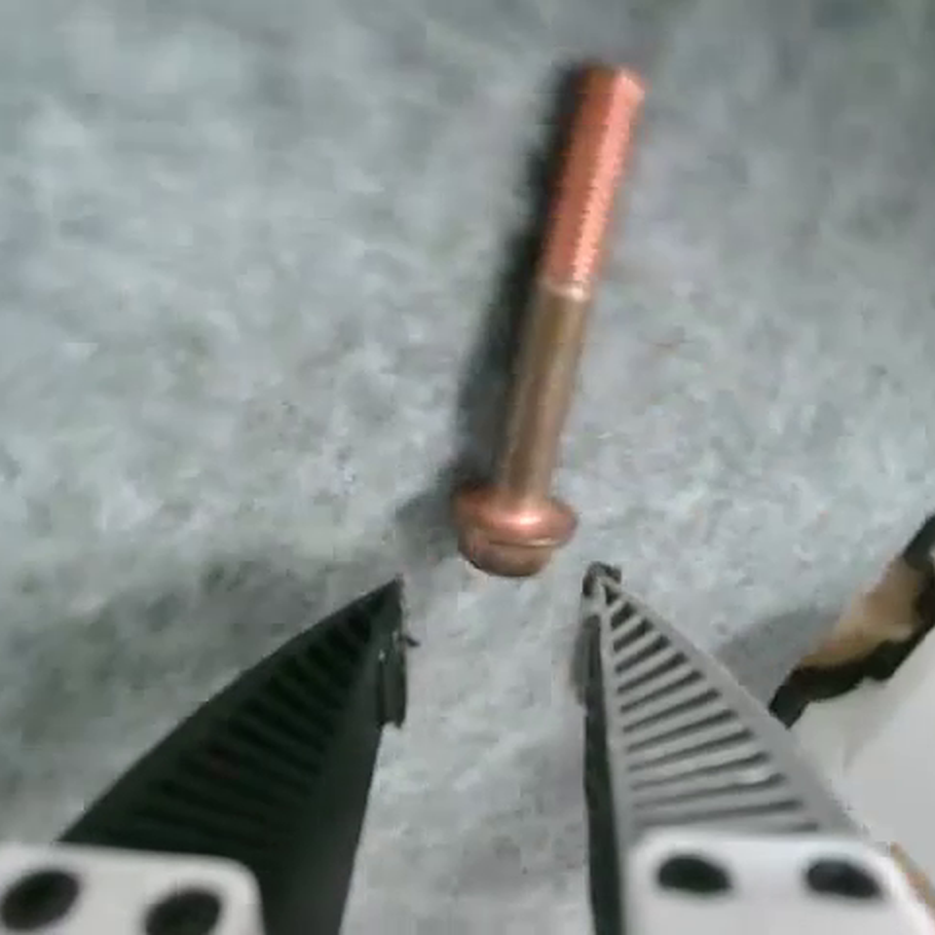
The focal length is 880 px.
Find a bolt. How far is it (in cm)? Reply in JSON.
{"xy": [554, 332], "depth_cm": 12.4}
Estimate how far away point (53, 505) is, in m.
0.13
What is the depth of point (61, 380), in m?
0.12
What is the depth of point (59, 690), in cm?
14.4
